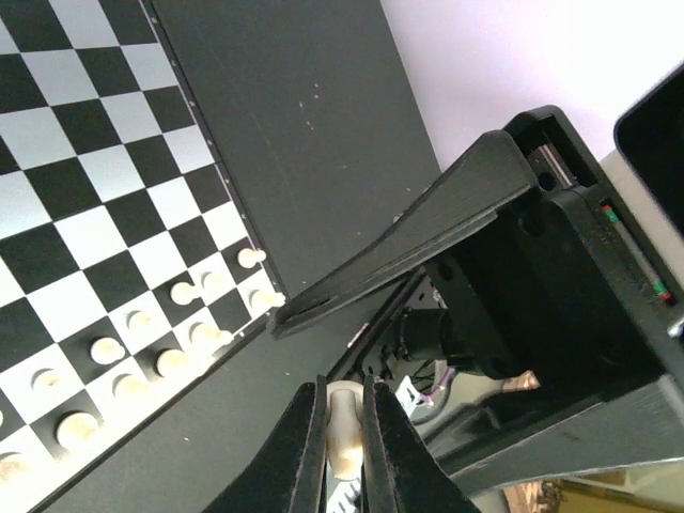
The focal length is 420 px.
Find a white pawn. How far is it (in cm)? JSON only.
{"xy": [250, 257], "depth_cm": 34.9}
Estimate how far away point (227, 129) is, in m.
0.368
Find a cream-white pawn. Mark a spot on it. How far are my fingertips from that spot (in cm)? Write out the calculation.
Where the fingertips would meet: at (346, 404), depth ~ 9.6 cm
Cream-white pawn: at (108, 352), depth ~ 25.5 cm
Ahead = object depth - fingertip depth = 25.5 - 9.6 = 15.9 cm
Right of the fingertips ~ -14.5 cm
Down from the fingertips ~ 2.4 cm
Distance = sqrt(ahead**2 + right**2 + down**2) = sqrt(15.9**2 + (-14.5)**2 + 2.4**2) = 21.7 cm
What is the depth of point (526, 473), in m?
0.099
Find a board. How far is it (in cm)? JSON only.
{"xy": [122, 211], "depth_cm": 27.7}
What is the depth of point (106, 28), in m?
0.282
